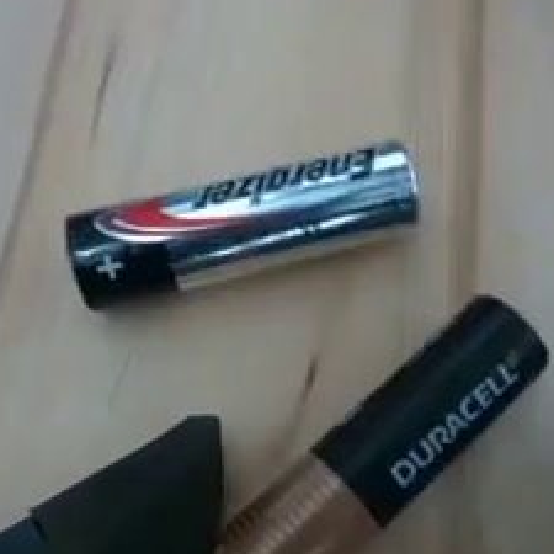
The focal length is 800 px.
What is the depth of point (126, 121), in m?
0.127
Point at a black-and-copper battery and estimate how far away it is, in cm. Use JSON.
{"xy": [382, 459], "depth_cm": 10.3}
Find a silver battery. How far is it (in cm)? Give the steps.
Position in the image: (242, 222)
Edge pixels: (72, 266), (418, 186)
Size in the image = √((418 - 72)² + (266 - 186)²) = 355 px
Actual size ≈ 4.9 cm
Distance from the camera = focal length × actual size / size in the image = 800 × 4.9 / 355 = 11.0 cm
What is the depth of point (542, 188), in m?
0.126
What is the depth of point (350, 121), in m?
0.129
